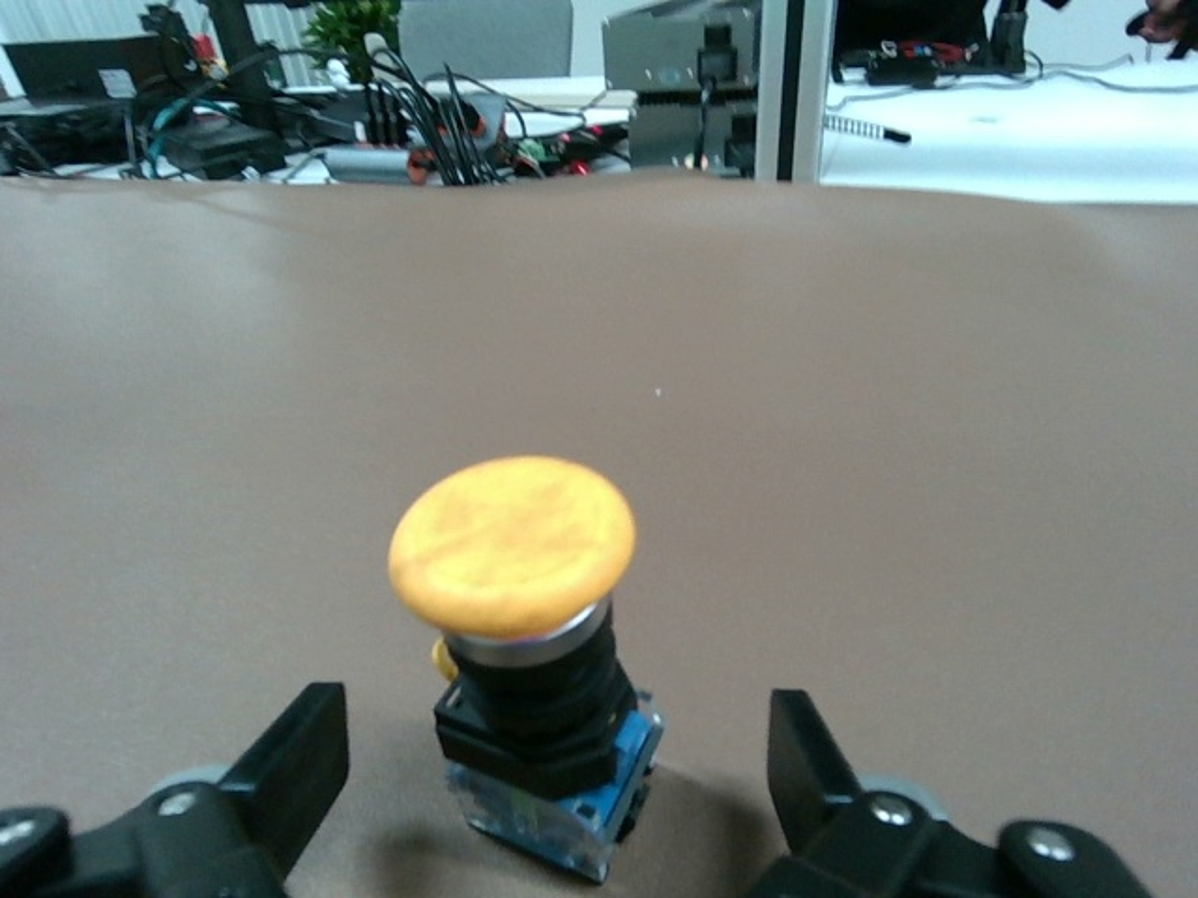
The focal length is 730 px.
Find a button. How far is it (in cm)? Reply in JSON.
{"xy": [510, 545], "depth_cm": 10.4}
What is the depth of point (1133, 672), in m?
0.17
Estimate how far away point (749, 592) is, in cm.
20.2
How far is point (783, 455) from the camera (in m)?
0.26
